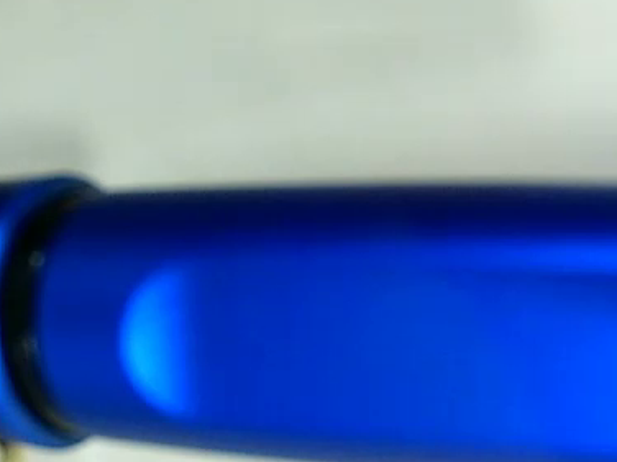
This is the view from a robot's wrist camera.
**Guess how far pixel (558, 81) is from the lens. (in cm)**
~7 centimeters

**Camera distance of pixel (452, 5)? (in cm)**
~8 centimeters

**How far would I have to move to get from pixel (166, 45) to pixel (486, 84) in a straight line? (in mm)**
~29 millimeters

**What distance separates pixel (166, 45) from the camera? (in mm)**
~85 millimeters

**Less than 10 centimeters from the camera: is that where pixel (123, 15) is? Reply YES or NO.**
YES

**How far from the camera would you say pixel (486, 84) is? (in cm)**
~7 centimeters

